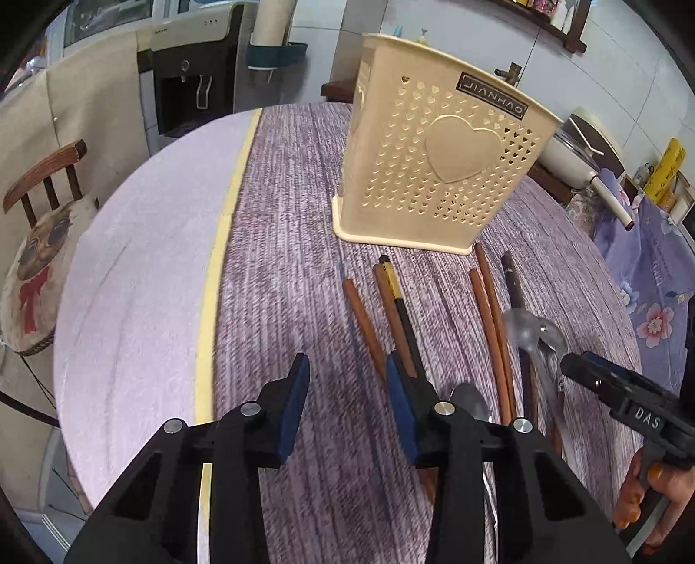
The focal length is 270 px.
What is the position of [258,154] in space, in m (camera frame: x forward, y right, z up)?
(0.264, -0.103, 0.157)

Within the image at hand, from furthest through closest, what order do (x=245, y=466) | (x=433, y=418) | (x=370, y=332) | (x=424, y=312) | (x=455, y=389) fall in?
1. (x=424, y=312)
2. (x=370, y=332)
3. (x=455, y=389)
4. (x=433, y=418)
5. (x=245, y=466)

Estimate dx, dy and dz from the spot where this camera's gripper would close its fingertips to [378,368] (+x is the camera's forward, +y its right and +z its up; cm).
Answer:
(1.9, 1.8, -1.1)

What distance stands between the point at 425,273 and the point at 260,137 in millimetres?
270

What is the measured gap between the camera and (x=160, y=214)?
186 millimetres

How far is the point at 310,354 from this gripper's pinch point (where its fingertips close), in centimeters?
2.8

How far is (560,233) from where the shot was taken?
331 millimetres

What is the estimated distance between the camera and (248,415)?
0.069 meters

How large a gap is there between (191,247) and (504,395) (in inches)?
9.85

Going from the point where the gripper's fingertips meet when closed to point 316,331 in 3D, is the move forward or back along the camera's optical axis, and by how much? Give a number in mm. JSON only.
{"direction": "forward", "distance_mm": 28}

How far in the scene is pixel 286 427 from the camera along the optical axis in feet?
0.234

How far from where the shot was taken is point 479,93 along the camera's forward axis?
0.345ft

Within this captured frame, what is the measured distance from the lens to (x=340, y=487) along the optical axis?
0.109 metres

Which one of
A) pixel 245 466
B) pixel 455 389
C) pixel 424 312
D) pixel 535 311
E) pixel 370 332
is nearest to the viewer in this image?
pixel 245 466

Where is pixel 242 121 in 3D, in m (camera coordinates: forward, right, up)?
(0.316, -0.158, 0.253)

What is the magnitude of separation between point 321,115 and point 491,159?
33.7cm

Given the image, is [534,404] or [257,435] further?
[534,404]

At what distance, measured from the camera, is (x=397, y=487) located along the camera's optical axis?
112mm

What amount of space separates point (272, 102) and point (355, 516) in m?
0.935

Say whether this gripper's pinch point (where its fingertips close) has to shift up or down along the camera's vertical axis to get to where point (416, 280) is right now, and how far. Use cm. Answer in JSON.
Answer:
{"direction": "up", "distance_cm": 4.3}

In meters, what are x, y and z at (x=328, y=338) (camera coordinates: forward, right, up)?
(0.157, -0.012, -0.028)

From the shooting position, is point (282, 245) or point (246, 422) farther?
point (282, 245)

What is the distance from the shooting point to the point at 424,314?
18.1 centimetres

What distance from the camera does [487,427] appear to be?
6.7cm

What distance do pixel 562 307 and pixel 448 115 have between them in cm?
23.9

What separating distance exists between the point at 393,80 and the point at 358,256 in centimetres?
12.8
